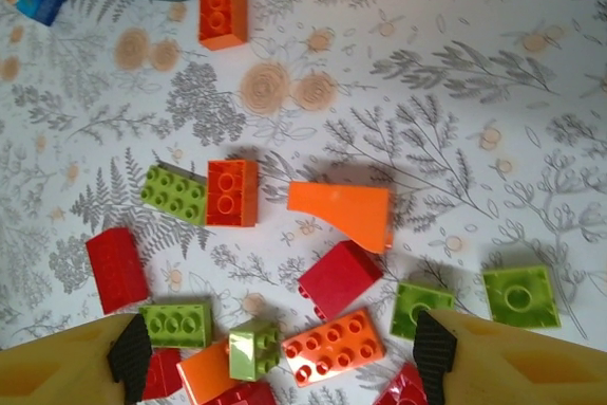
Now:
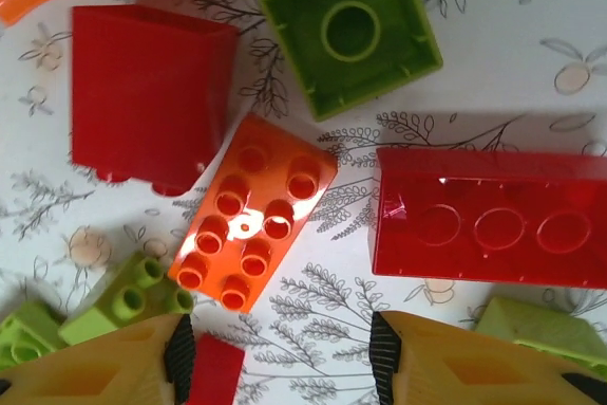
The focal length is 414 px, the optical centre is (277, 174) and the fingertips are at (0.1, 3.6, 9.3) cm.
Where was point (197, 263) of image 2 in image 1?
[298, 348]
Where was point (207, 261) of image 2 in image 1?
[303, 350]
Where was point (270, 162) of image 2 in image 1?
[360, 332]
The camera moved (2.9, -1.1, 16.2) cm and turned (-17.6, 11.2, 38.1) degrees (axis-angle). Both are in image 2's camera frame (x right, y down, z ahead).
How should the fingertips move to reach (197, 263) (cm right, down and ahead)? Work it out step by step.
In image 1: (298, 348)
Lens distortion: small
Corrected for the turn = (298, 348) rotated by (17.6, -11.2, -38.1) degrees = (279, 198)
Parallax in x = 279 − 197 = 82 px
Pixels from centre = 279 − 277 = 2 px
Depth = (focal length × move right − pixels from centre × move ahead) / parallax = (414 × 2.9 − 2 × 16.2) / 82 = (1200.6 − 32.4) / 82 = 1168.2 / 82 = 14.2 cm
Right of the camera = (x − centre x) × depth / focal length = (197 − 277) × 14.2 / 414 = -2.7 cm
Down from the camera = (y − centre y) × depth / focal length = (263 − 174) × 14.2 / 414 = 3.1 cm
From the fingertips = (right, down, depth) − fingertips = (-2.7, 3.1, 14.2) − (0.1, 3.6, 9.3) = (-2.8, -0.5, 4.9) cm
Between the fingers? no
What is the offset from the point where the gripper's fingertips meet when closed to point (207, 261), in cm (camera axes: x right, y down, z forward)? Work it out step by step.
In image 1: (303, 350)
Lens distortion: small
Corrected for the turn = (303, 350) rotated by (17.6, -11.2, -38.1) degrees = (284, 197)
Parallax in x = 284 − 207 = 77 px
Pixels from centre = 284 − 277 = 7 px
Depth = (focal length × move right − pixels from centre × move ahead) / parallax = (414 × 2.9 − 7 × 16.2) / 77 = (1200.6 − 113.4) / 77 = 1087.2 / 77 = 14.1 cm
Right of the camera = (x − centre x) × depth / focal length = (207 − 277) × 14.1 / 414 = -2.4 cm
Down from the camera = (y − centre y) × depth / focal length = (261 − 174) × 14.1 / 414 = 3.0 cm
From the fingertips = (right, down, depth) − fingertips = (-2.4, 3.0, 14.1) − (0.1, 3.6, 9.3) = (-2.5, -0.6, 4.8) cm
Between the fingers? no
